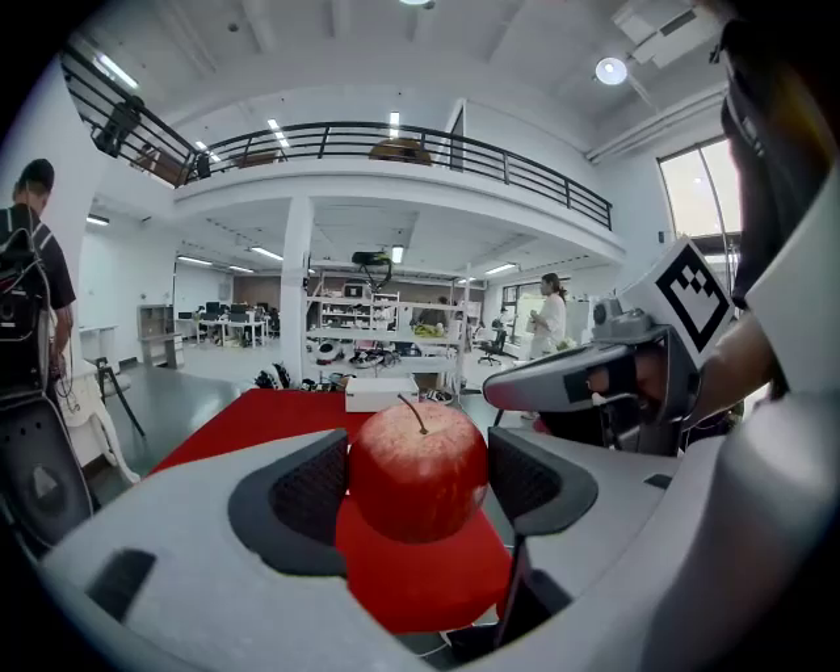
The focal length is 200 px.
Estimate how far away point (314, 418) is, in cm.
55.0
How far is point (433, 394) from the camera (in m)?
2.162
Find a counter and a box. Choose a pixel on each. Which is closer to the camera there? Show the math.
Counter: pixel (256, 412), depth ~ 50.3 cm
Box: pixel (382, 390), depth ~ 63.7 cm
Compare the depths: 50.3 < 63.7
Closer: counter
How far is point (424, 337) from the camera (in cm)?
246.9
